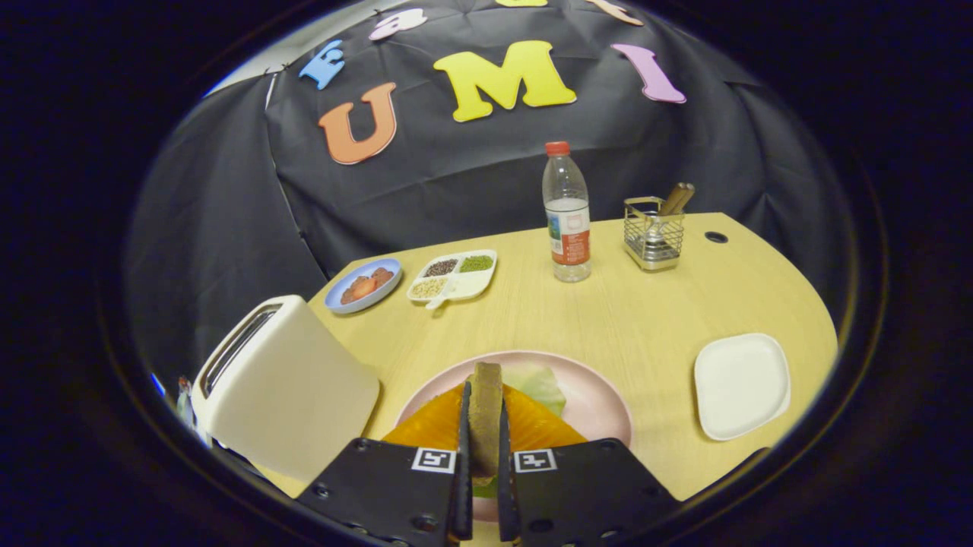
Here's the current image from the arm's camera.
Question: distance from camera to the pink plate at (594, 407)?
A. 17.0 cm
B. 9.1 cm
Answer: A.

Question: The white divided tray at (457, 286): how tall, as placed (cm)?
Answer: 1.5 cm.

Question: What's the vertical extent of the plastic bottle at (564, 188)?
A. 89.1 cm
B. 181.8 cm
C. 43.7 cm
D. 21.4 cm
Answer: D.

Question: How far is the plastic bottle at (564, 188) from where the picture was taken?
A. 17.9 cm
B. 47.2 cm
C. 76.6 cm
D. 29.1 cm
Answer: D.

